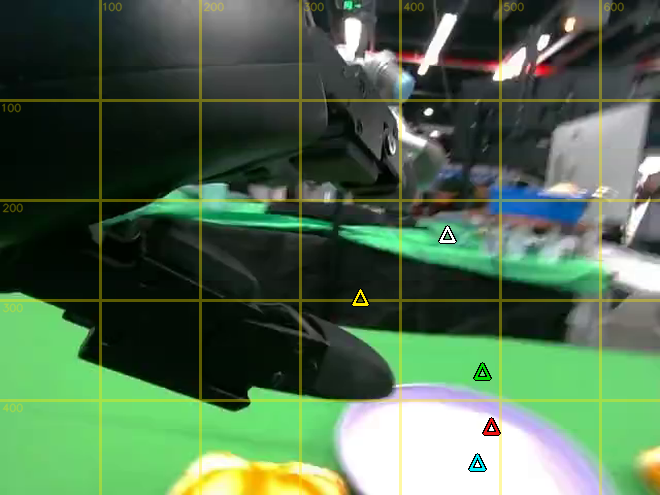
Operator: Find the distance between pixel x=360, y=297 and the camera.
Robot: 100.4 cm.
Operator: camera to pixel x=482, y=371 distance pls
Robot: 52.0 cm.
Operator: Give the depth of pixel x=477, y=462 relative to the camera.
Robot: 33.0 cm.
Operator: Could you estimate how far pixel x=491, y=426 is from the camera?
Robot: 37.4 cm.
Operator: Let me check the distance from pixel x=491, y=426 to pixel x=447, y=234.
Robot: 91.8 cm.
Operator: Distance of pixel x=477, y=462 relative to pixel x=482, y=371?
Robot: 20.3 cm.
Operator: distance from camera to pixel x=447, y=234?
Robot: 124.6 cm.
